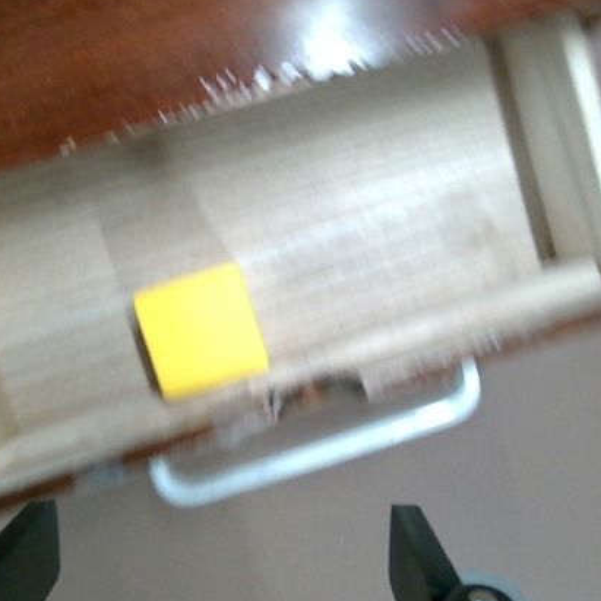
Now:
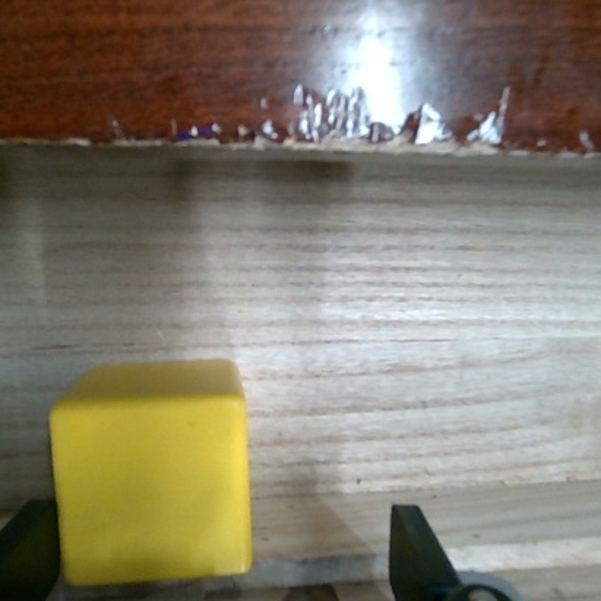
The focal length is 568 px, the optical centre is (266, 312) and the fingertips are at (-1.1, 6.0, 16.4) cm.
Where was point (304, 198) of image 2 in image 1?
[246, 150]
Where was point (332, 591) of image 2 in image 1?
[329, 371]
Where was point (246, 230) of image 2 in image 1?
[219, 181]
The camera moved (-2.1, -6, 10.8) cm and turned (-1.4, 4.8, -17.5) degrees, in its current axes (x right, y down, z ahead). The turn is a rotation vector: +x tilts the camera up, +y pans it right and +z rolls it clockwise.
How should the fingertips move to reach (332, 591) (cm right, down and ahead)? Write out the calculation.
In image 1: (329, 371)
Lens distortion: small
Corrected for the turn = (329, 371) rotated by (1.4, -4.8, 17.5) degrees = (263, 366)
Shift in y = 366 - 591 = -225 px
Pixels from centre = 366 - 312 = 54 px
Depth = (focal length × move down - pixels from centre × move ahead) / shift = (568 × (-6) - 54 × 10.8) / (-225) = (-3408 - 583.2) / (-225) = -3991.2 / (-225) = 17.7 cm
Right of the camera = (x - centre x) × depth / focal length = (332 - 266) × 17.7 / 568 = 2.1 cm
Down from the camera = (y - centre y) × depth / focal length = (591 - 312) × 17.7 / 568 = 8.7 cm
From the fingertips = (right, down, depth) - fingertips = (2.1, 8.7, 17.7) - (-1.1, 6.0, 16.4) = (3.2, 2.7, 1.3) cm
Between the fingers? no
